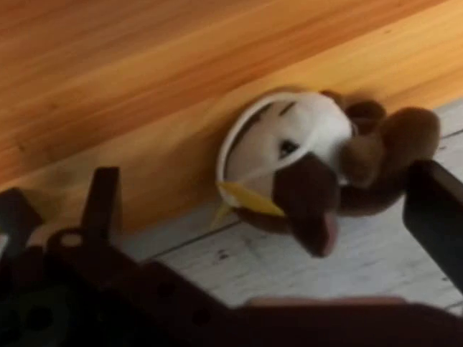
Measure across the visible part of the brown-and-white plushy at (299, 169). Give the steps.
Real size ≈ 5.5 cm
Opposite edges: (219, 156), (403, 188)
Apparent size = √((403 - 219)² + (188 - 156)²) = 187 px
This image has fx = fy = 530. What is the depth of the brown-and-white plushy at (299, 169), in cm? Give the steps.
Depth = focal length × real size / apparent size = 530 × 5.5 / 187 = 15.6 cm
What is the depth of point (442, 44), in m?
0.17
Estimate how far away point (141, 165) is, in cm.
17.2
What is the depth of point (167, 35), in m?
0.14
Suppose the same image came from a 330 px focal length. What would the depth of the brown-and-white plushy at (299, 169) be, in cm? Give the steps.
Depth = focal length × real size / apparent size = 330 × 5.5 / 187 = 9.7 cm
